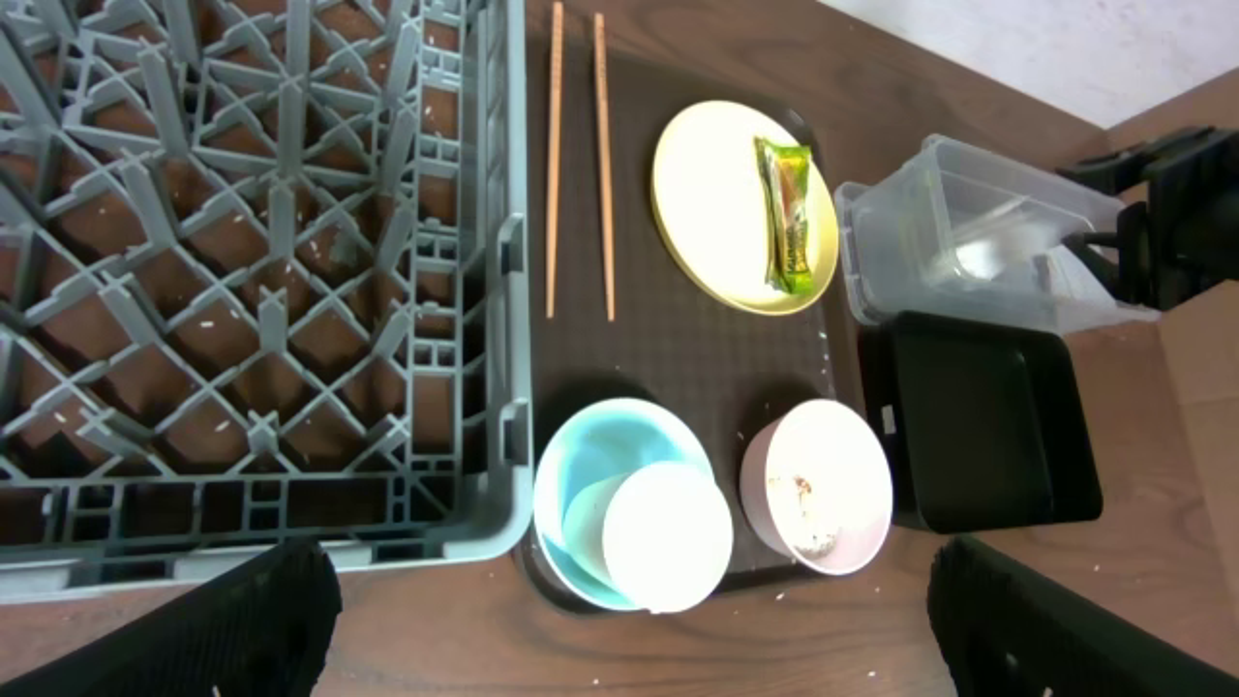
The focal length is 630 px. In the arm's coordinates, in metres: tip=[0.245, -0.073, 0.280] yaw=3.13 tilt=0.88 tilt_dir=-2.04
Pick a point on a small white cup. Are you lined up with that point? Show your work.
Small white cup: pixel (647, 519)
Going straight down, the gripper lands at: (399, 555)
Offset right in the image ~ 0.122 m
Offset up in the image ~ 0.018 m
Image right, in the arm's axes = (cos(yaw), sin(yaw)) = (cos(3.13), sin(3.13)) = (-1.000, 0.012)
Image up, in the arm's axes = (-sin(yaw), cos(yaw)) = (-0.012, -1.000)
Move = offset right * image right + offset up * image up = 0.122 * (-1.000, 0.012) + 0.018 * (-0.012, -1.000) = (-0.122, -0.017) m
Goal = tip + move = (0.245, -0.073) + (-0.122, -0.017) = (0.123, -0.090) m
Length of the move = sqrt((-0.122)**2 + (-0.017)**2) = 0.123 m
Lined up (within 0.02 m)? 0.123 >= 0.02, so no
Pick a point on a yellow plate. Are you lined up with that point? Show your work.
Yellow plate: pixel (707, 194)
Going straight down, the gripper lands at: (399, 555)
Offset right in the image ~ 0.221 m
Offset up in the image ~ 0.278 m
Image right, in the arm's axes = (cos(yaw), sin(yaw)) = (cos(3.13), sin(3.13)) = (-1.000, 0.012)
Image up, in the arm's axes = (-sin(yaw), cos(yaw)) = (-0.012, -1.000)
Move = offset right * image right + offset up * image up = 0.221 * (-1.000, 0.012) + 0.278 * (-0.012, -1.000) = (-0.224, -0.275) m
Goal = tip + move = (0.245, -0.073) + (-0.224, -0.275) = (0.021, -0.348) m
Length of the move = sqrt((-0.224)**2 + (-0.275)**2) = 0.355 m
Lined up (within 0.02 m)? 0.355 >= 0.02, so no
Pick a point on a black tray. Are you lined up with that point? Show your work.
Black tray: pixel (728, 364)
Going straight down, the gripper lands at: (399, 555)
Offset right in the image ~ 0.241 m
Offset up in the image ~ 0.140 m
Image right, in the arm's axes = (cos(yaw), sin(yaw)) = (cos(3.13), sin(3.13)) = (-1.000, 0.012)
Image up, in the arm's axes = (-sin(yaw), cos(yaw)) = (-0.012, -1.000)
Move = offset right * image right + offset up * image up = 0.241 * (-1.000, 0.012) + 0.140 * (-0.012, -1.000) = (-0.243, -0.137) m
Goal = tip + move = (0.245, -0.073) + (-0.243, -0.137) = (0.002, -0.210) m
Length of the move = sqrt((-0.243)**2 + (-0.137)**2) = 0.279 m
Lined up (within 0.02 m)? 0.279 >= 0.02, so no
